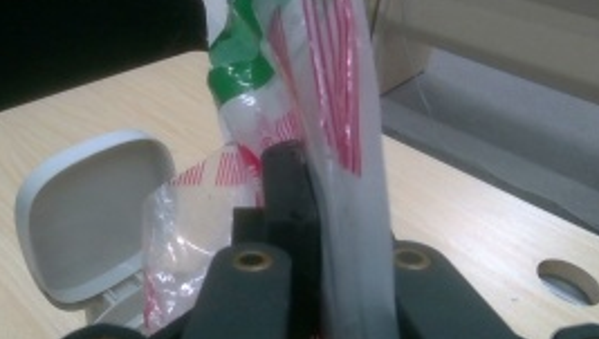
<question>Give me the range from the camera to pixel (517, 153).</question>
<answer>approximately 196.4 centimeters</answer>
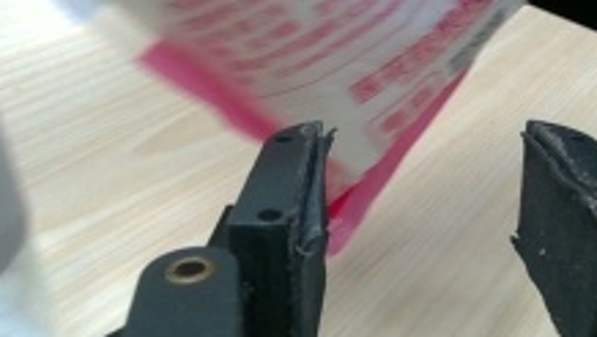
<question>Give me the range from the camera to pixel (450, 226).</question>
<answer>approximately 22.6 centimeters</answer>
